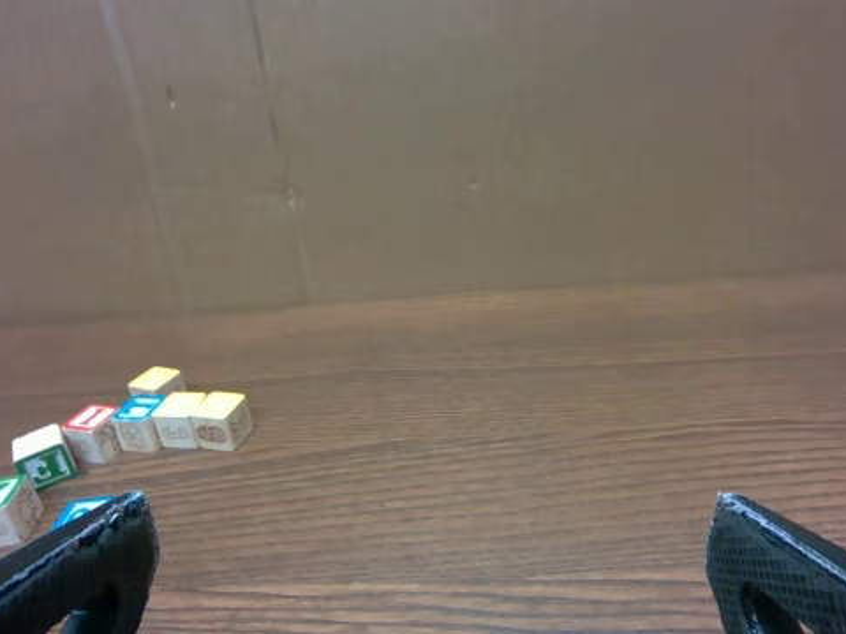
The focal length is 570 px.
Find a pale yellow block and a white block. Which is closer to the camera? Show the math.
Pale yellow block: at (161, 379), depth ≈ 45.8 cm
White block: at (173, 412), depth ≈ 41.3 cm
Compare the depths: 41.3 < 45.8
Closer to the camera: white block
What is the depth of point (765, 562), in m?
0.079
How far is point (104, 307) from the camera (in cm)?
66.1
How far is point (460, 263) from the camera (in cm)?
61.4
